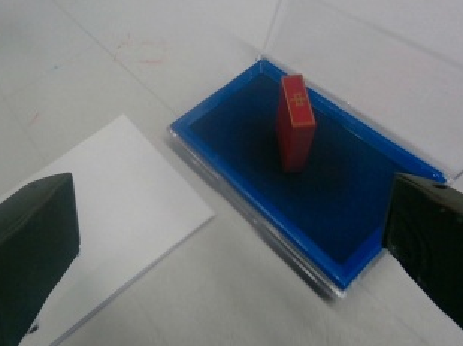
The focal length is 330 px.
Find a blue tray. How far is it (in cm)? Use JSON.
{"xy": [320, 208], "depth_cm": 16.7}
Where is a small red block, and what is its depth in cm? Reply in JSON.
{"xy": [296, 117], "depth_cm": 14.5}
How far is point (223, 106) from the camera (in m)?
0.210
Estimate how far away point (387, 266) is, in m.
0.163
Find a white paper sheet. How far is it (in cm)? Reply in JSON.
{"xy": [141, 209], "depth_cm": 19.7}
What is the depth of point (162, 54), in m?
0.266
